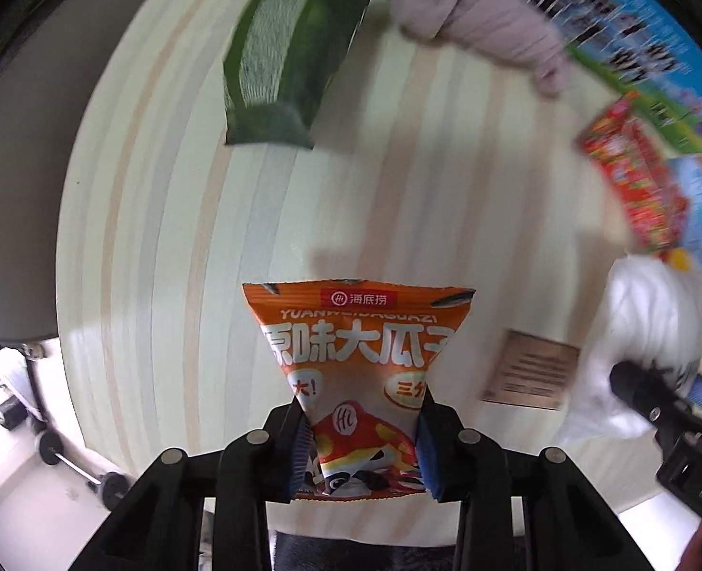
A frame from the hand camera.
<question>The brown card near [531, 370] is how far from the camera (centimetres)?</question>
<answer>15.6 centimetres</answer>
<question>In this picture, how far from the camera is the surface at [346, 431] (centimetres)?</question>
<answer>9.4 centimetres</answer>
<question>Depth-wise, how much farther is the striped table near [166, 217] than the orange snack packet near [358, 342] (centimetres)?</question>
<answer>5.4 centimetres</answer>
